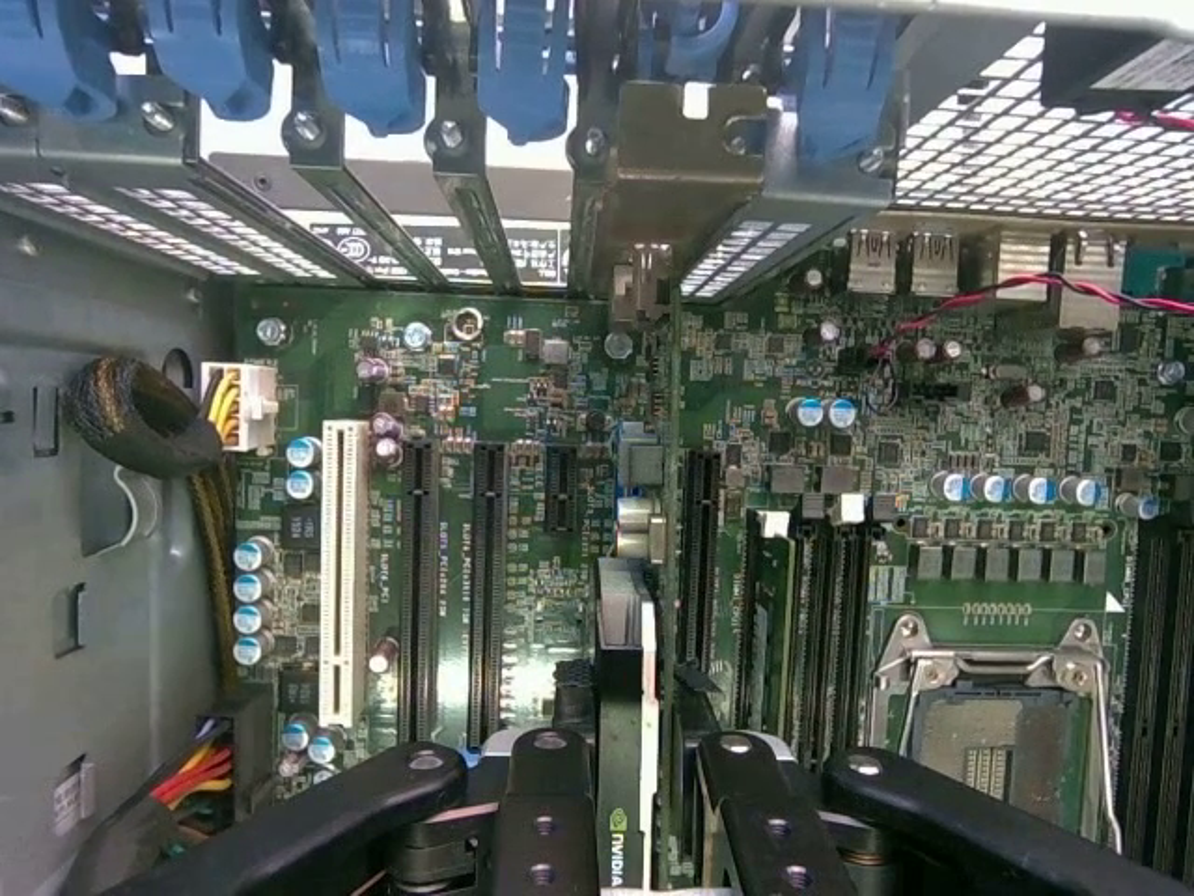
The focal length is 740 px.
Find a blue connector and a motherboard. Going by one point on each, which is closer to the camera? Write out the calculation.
Blue connector: at (209, 42), depth ≈ 8.9 cm
Motherboard: at (885, 518), depth ≈ 20.7 cm
Compare the depths: 8.9 < 20.7
Closer to the camera: blue connector
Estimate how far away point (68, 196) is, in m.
0.12
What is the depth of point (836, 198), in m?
0.11
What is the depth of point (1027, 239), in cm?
19.0
